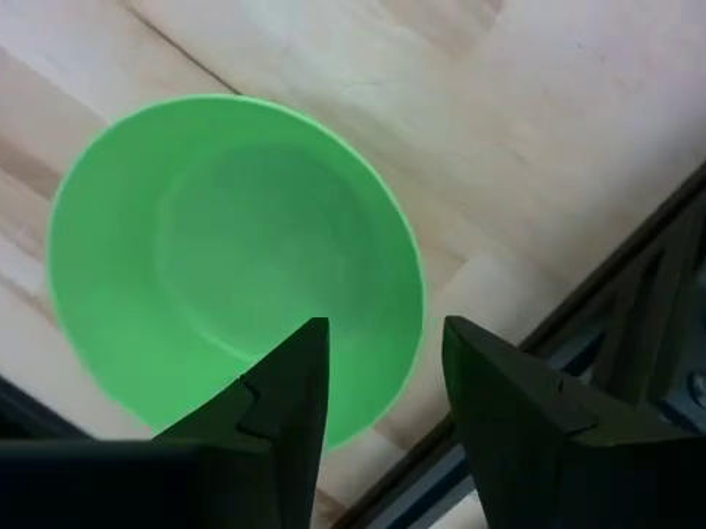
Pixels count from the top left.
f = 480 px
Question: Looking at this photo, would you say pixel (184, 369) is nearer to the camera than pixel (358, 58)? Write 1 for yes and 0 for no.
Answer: 0

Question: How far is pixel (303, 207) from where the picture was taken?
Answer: Approximately 6.9 inches.

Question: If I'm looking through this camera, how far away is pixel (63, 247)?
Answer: The depth is 5.9 inches.

